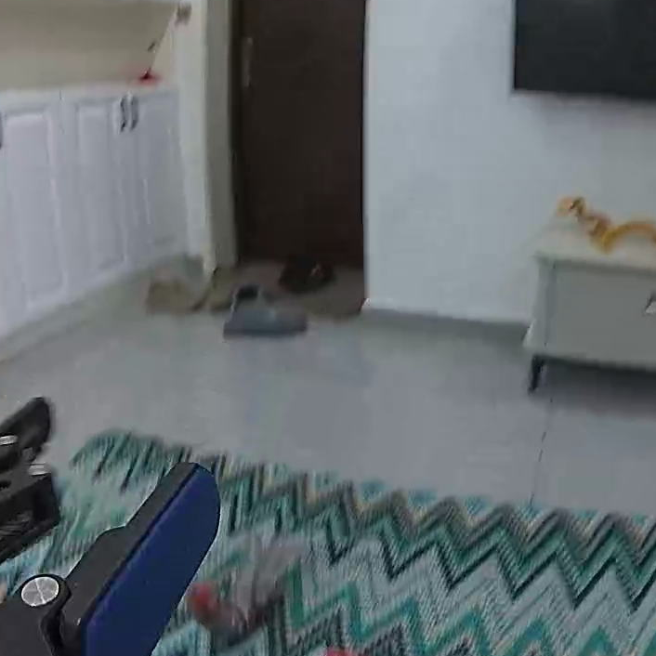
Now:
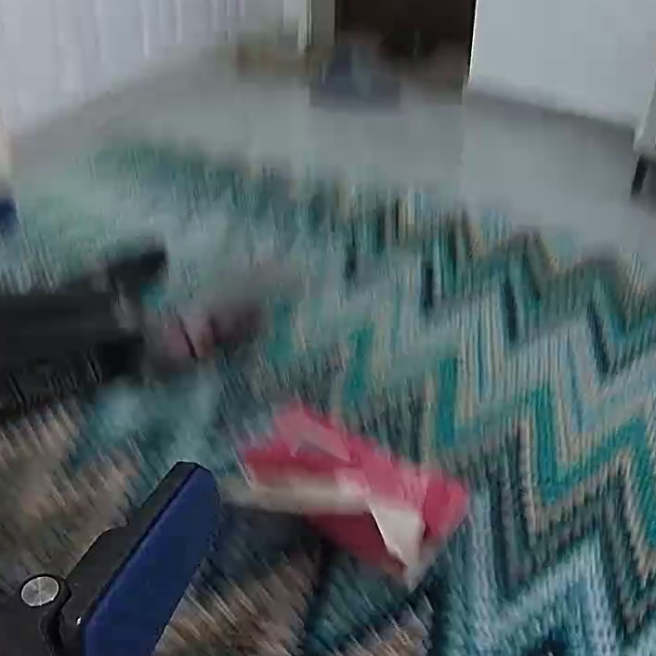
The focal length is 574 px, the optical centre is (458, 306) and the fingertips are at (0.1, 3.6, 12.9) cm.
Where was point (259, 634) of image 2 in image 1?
out of view
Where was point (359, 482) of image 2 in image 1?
out of view
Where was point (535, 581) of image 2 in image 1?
out of view
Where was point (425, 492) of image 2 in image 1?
out of view
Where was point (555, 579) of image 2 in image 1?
out of view
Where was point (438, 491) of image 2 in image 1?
out of view
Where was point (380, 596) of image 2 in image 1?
out of view
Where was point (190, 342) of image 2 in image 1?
[244, 620]
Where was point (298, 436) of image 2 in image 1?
out of view
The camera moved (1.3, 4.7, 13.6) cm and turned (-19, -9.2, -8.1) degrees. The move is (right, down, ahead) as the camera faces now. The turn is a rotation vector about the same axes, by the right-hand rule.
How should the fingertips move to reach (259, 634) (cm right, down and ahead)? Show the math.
Match in image 1: out of view, so can't triangulate
Depth by eye ≈ 14.2 cm
Right of the camera ≈ -5.9 cm
Down from the camera ≈ 9.7 cm
Offset = (right, down, depth) - fingertips = (-5.9, 9.7, 14.2) - (0.1, 3.6, 12.9) = (-6.0, 6.1, 1.3) cm
Between the fingers? no
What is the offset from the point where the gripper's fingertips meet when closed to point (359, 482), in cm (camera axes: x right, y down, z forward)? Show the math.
Match in image 1: out of view, so can't triangulate
Depth by eye ≈ 15.1 cm
Right of the camera ≈ -2.7 cm
Down from the camera ≈ 4.9 cm
Offset = (right, down, depth) - fingertips = (-2.7, 4.9, 15.1) - (0.1, 3.6, 12.9) = (-2.8, 1.3, 2.2) cm
Between the fingers? no
